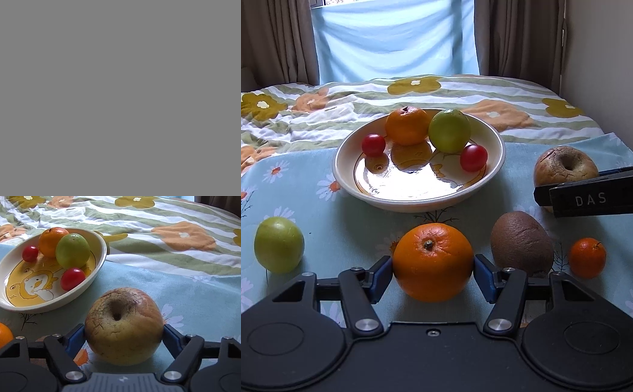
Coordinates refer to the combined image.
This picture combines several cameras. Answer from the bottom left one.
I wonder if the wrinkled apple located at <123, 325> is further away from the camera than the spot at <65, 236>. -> Nope.
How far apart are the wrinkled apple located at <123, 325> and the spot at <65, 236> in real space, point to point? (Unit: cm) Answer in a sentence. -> The real-world distance between the wrinkled apple located at <123, 325> and the spot at <65, 236> is approximately 18.0 cm.
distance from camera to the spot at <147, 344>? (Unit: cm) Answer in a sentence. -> Relative to the camera, the spot at <147, 344> sits at a depth of 11.3 cm.
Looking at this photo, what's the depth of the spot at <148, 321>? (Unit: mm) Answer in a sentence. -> Measured from the camera, the spot at <148, 321> is 115 mm away.
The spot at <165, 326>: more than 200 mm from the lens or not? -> Nope.
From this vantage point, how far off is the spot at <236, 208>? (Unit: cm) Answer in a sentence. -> The spot at <236, 208> has a depth from the camera of 93.6 cm.
